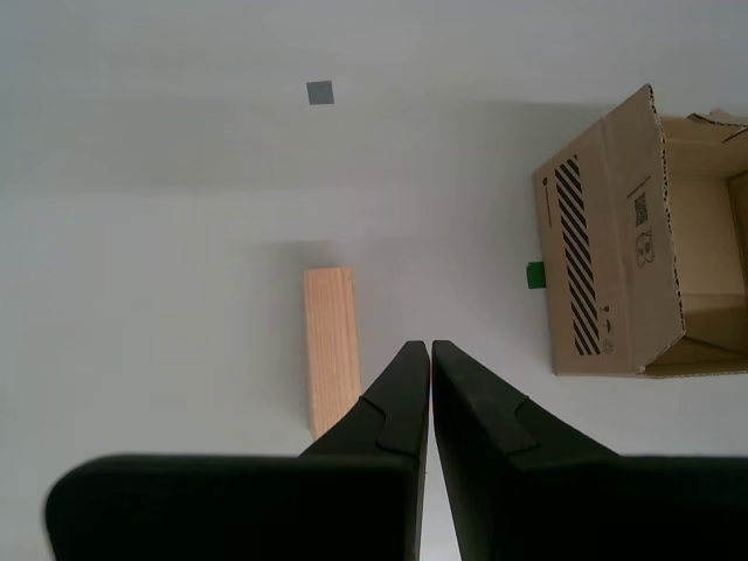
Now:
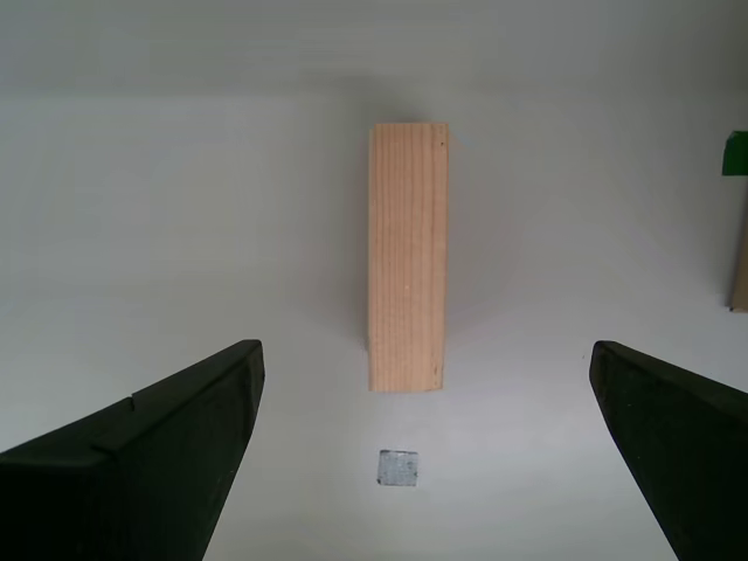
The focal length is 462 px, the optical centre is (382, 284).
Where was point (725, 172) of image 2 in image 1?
[530, 287]
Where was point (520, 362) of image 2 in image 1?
hidden
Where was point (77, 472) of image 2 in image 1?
on the gripper
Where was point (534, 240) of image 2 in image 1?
[419, 339]
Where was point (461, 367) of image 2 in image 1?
hidden
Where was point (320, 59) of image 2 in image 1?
[268, 233]
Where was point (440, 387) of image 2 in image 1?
hidden
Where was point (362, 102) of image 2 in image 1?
[297, 258]
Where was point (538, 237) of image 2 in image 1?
[421, 337]
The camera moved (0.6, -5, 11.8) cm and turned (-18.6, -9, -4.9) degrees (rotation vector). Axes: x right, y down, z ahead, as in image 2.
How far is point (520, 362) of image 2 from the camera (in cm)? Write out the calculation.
Same point in image 1: hidden, so can't triangulate
Estimated depth ≈ 28.6 cm
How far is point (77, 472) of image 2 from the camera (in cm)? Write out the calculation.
Same point in image 1: it moves with the camera, so can't triangulate
Estimated depth ≈ 5.1 cm
